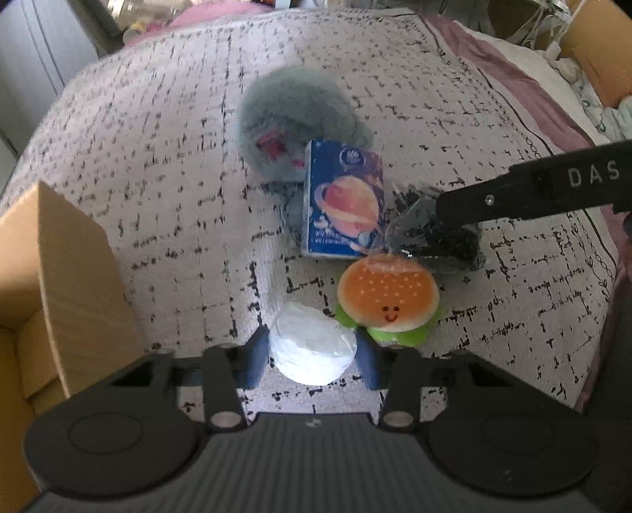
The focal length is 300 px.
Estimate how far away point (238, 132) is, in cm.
17.4
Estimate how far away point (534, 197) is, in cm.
8.8
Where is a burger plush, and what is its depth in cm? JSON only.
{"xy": [387, 294], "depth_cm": 15.4}
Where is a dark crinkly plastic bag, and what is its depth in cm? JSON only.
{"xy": [415, 234], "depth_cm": 16.9}
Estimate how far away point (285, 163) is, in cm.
18.9
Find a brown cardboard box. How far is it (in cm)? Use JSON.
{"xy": [69, 332], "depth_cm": 9.1}
